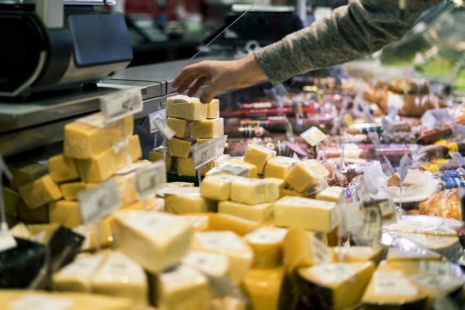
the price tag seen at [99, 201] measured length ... 0.2 feet
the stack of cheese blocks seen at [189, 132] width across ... 0.4 feet
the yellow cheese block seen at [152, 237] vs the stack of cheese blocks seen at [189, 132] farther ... the stack of cheese blocks
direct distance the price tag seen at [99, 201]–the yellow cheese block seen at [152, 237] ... 0.4 feet
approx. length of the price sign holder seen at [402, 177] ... 0.4 feet
